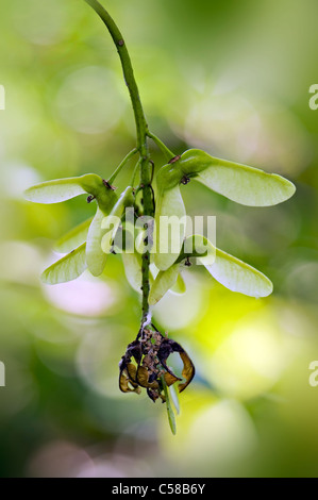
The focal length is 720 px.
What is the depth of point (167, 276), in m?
0.219
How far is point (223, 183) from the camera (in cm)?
22.1
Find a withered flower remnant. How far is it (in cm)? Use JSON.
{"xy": [152, 365], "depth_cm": 21.2}
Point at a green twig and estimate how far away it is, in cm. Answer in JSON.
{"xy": [121, 165], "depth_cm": 22.1}
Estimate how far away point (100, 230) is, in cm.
21.3
